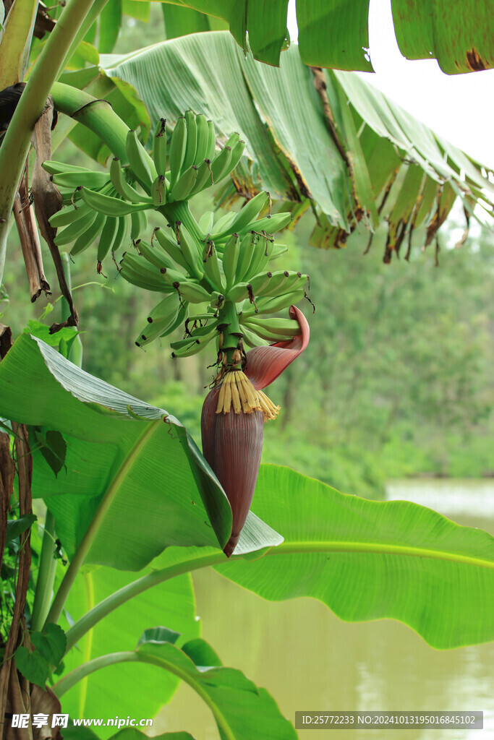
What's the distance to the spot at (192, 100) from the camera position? That's 1.51 m.
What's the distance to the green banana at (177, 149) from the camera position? That's 1.08 m.
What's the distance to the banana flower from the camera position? That's 0.93 m.
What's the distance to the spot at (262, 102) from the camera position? That's 1.59 m.
